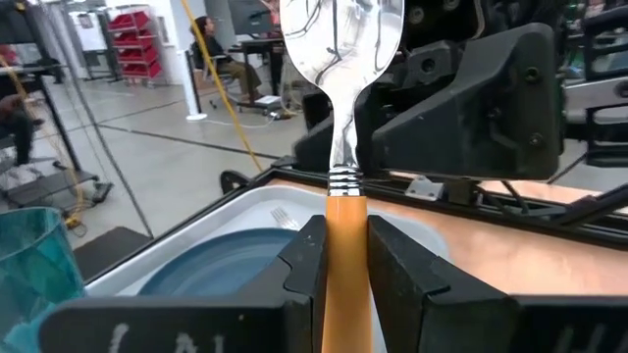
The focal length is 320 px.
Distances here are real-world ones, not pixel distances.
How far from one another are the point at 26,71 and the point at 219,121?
7.813 feet

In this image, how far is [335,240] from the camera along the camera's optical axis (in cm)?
10.0

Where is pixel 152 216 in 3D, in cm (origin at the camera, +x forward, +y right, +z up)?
(227.5, -118.1, -26.5)

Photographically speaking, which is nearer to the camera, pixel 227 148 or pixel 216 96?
pixel 227 148

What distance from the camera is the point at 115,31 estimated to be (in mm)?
5419

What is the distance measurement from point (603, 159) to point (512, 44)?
0.229ft

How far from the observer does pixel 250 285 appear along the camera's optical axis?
0.063 meters

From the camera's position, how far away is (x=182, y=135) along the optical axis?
3.935 m

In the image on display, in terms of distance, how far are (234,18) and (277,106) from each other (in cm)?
130.1

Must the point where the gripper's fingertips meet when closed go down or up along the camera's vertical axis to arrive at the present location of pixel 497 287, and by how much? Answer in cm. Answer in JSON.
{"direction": "down", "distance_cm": 11.1}

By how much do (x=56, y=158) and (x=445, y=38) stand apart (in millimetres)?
3659

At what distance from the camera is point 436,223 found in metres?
0.505

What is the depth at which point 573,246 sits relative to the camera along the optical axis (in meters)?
0.433

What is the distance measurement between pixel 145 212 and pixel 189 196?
33.1 centimetres

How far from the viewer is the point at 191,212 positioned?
7.543ft

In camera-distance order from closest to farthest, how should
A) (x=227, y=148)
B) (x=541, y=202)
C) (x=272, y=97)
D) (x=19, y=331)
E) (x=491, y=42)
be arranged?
(x=491, y=42)
(x=19, y=331)
(x=541, y=202)
(x=227, y=148)
(x=272, y=97)

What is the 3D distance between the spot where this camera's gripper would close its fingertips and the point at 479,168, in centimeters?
5.8

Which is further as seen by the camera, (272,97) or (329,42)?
(272,97)

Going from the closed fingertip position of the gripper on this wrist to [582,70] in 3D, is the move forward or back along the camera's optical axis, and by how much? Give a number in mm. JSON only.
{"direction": "forward", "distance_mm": 29}

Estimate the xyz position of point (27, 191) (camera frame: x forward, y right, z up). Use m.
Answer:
(2.357, -2.168, -0.092)

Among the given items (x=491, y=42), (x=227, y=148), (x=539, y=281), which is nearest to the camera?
(x=491, y=42)

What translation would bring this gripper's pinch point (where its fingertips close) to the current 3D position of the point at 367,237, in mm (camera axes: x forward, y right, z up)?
(-10, 6, 1)

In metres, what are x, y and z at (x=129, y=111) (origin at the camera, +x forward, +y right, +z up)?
(5.093, -3.031, 1.103)

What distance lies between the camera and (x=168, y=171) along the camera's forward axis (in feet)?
9.813

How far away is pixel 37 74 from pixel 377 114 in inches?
115.43

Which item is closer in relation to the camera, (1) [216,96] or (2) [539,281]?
(2) [539,281]

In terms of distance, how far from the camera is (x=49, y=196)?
234.3 centimetres
